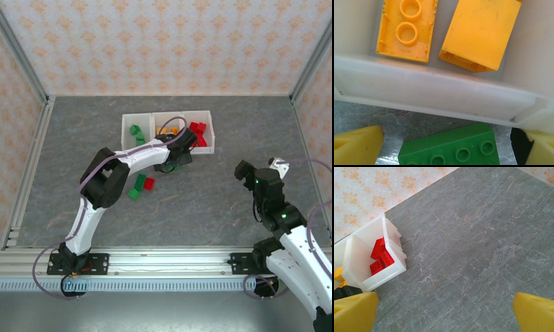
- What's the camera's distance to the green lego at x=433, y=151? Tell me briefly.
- About 8.3 cm from the camera.
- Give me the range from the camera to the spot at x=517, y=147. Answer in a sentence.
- It's roughly 8.3 cm from the lens.
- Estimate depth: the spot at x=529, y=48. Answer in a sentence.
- I'd estimate 8.3 cm.
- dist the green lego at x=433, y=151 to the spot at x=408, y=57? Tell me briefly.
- Just about 6.0 cm.
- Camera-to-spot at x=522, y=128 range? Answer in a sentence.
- The spot at x=522, y=128 sits about 7.5 cm away.
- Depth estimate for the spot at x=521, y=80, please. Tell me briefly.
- Close to 8.2 cm.
